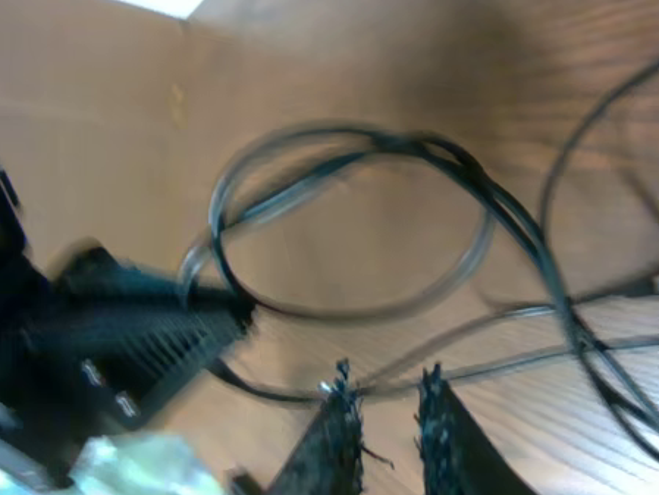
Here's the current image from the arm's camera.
is point (637, 232) more distant from the lens than point (103, 213)
True or false? False
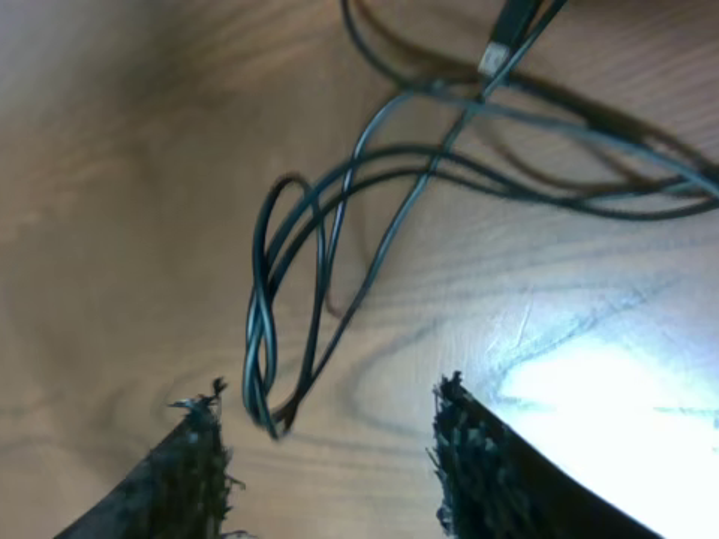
is point (508, 292) more distant from the lens than point (27, 48)
True or false? False
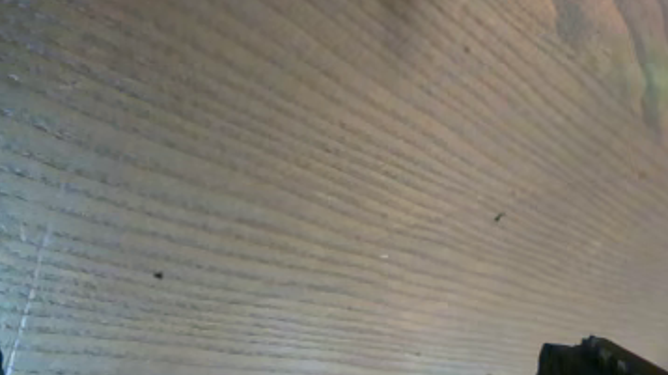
is point (571, 202) more distant from the lens than point (120, 243)
True or false? True
